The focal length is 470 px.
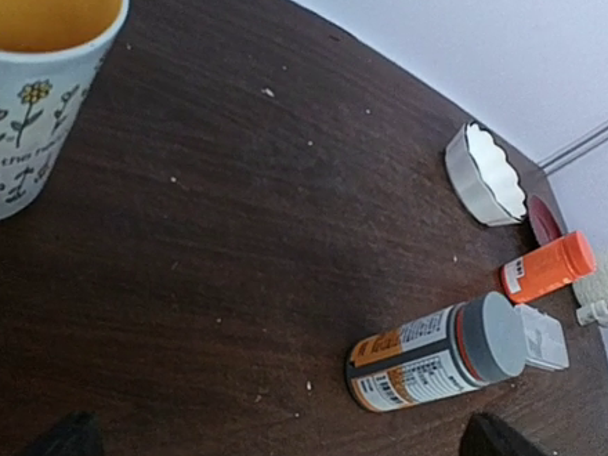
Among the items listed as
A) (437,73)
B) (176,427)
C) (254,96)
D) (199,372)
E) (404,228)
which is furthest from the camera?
(437,73)

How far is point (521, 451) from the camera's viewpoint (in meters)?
0.077

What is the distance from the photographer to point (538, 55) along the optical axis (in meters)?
0.655

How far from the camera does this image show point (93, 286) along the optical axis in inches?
8.48

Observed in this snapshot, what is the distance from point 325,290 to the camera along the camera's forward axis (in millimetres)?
323

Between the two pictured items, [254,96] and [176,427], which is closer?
[176,427]

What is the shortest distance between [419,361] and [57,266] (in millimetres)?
203

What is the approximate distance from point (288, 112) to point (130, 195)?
17.7 centimetres

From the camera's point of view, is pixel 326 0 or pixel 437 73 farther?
pixel 437 73

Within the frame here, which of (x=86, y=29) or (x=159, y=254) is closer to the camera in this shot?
(x=86, y=29)

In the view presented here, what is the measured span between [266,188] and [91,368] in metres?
0.177

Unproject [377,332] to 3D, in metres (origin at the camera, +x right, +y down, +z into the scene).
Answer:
(0.056, 0.078, 0.341)

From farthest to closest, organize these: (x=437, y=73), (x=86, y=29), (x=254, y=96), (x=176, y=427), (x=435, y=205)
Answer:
1. (x=437, y=73)
2. (x=435, y=205)
3. (x=254, y=96)
4. (x=176, y=427)
5. (x=86, y=29)

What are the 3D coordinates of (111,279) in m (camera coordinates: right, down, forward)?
(-0.099, 0.027, 0.224)

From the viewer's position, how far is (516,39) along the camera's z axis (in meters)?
0.622

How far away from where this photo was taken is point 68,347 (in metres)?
0.194

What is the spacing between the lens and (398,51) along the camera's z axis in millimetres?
620

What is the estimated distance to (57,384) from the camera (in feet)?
0.601

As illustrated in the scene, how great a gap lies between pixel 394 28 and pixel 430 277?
0.353 metres

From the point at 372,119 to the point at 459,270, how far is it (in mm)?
182

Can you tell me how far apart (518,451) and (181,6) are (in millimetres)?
390

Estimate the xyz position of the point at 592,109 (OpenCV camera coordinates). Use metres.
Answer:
(0.586, -0.229, 0.799)

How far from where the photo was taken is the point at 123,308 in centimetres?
22.2
